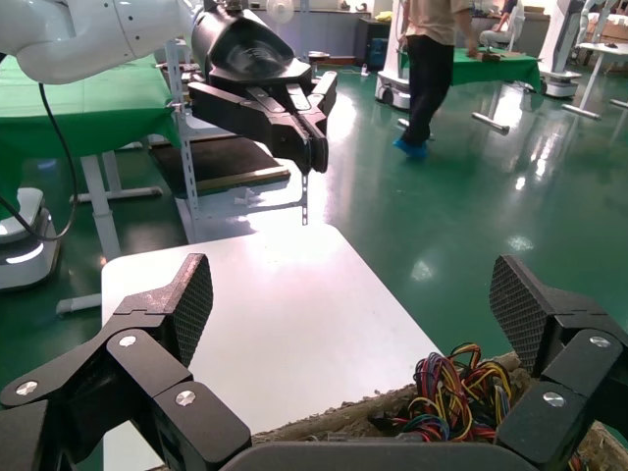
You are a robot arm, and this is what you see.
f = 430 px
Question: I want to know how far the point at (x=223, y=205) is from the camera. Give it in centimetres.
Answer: 182.0 cm

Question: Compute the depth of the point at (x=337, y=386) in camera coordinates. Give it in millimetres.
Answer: 649 mm

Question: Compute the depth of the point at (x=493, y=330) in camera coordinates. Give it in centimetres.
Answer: 179.0 cm

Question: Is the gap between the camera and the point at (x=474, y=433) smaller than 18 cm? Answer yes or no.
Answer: no

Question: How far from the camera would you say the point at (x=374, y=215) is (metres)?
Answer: 2.596 m

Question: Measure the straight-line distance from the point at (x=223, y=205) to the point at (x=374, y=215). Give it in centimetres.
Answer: 107.8 cm

